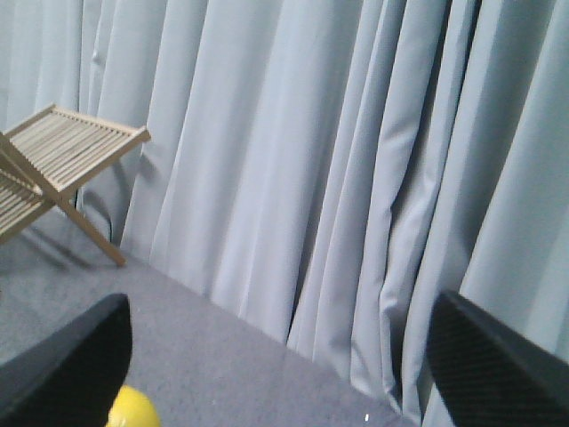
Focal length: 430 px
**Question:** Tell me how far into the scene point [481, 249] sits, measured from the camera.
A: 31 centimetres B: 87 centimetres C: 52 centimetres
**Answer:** C

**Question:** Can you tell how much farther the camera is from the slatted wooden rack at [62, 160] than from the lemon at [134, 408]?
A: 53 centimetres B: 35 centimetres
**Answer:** A

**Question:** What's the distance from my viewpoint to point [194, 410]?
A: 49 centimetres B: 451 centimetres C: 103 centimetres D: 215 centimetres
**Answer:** A

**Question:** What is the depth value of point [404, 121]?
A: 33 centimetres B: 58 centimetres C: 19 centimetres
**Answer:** B

